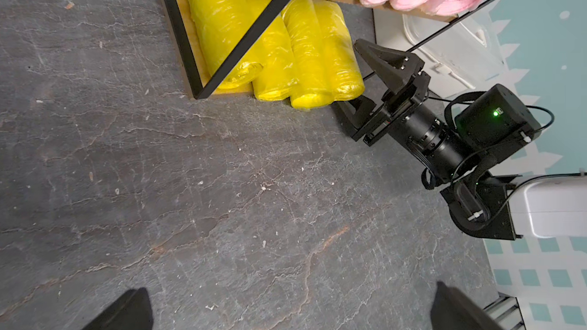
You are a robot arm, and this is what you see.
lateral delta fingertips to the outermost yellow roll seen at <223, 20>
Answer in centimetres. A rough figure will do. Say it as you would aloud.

Left: six centimetres

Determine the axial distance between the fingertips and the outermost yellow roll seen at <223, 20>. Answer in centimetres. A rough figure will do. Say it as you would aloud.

Twenty-four centimetres

